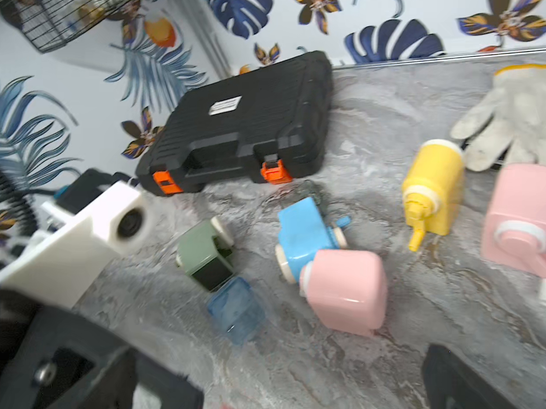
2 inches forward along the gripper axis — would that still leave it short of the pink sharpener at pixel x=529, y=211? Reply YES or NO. YES
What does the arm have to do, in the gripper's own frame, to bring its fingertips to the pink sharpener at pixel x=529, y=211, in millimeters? Move 203 millimeters to the right, 33 millimeters down and 154 millimeters forward.
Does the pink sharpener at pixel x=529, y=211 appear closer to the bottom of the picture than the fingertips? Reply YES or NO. NO.
